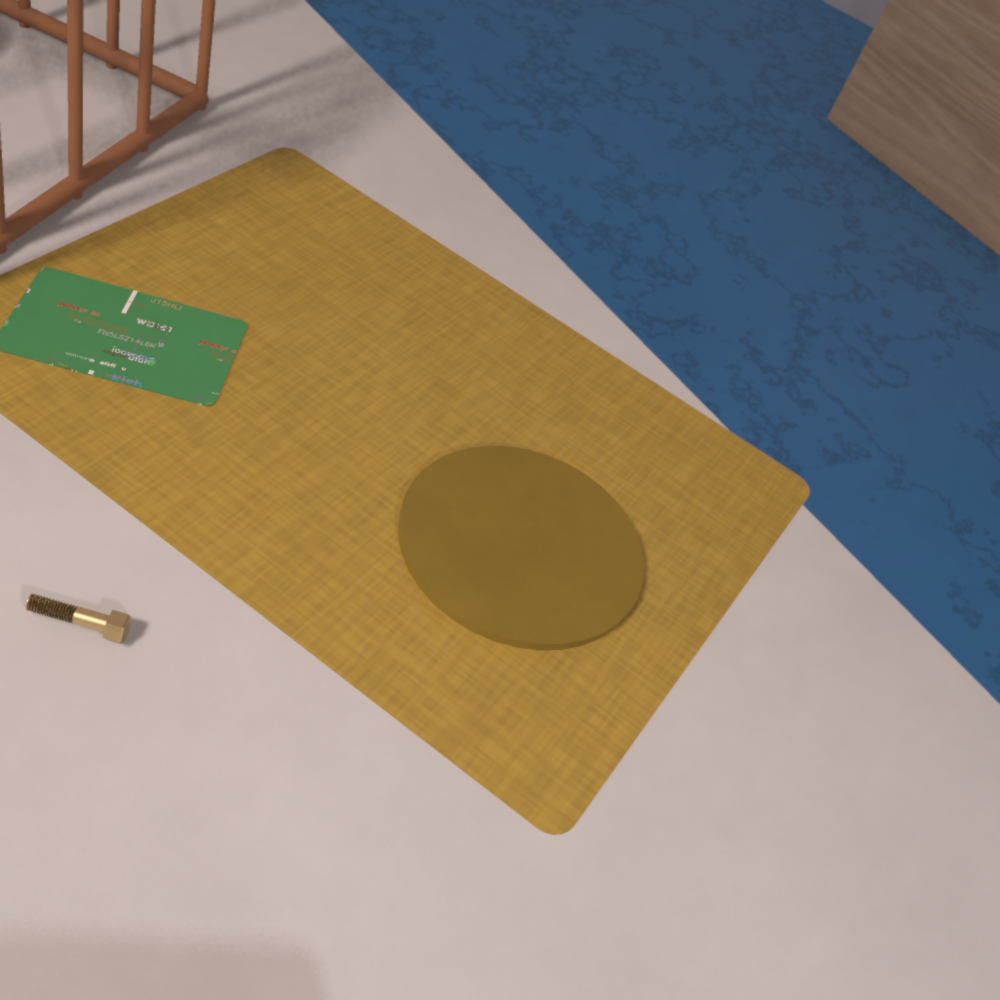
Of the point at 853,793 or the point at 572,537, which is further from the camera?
the point at 572,537

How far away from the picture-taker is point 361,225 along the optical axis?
549 mm

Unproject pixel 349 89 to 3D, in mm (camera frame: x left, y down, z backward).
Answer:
(83, -225, -629)

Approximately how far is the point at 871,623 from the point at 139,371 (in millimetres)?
308

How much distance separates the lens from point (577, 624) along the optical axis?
41.6cm

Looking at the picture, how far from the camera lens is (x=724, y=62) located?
2.645m

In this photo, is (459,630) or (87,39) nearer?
(459,630)

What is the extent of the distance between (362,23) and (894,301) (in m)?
1.184

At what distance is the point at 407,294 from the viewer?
1.717 ft

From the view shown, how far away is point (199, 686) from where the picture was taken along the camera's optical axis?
0.364 metres

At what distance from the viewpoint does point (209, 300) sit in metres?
0.485

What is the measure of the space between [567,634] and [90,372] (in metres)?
0.207

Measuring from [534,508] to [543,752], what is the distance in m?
0.105

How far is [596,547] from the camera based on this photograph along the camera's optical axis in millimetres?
444

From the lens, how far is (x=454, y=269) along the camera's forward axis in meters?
0.545

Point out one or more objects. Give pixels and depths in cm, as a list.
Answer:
- coaster [520, 548]: 43.4 cm

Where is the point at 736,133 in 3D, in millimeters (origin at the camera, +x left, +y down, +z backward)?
(-500, -775, -2424)

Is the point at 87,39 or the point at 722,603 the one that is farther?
the point at 87,39
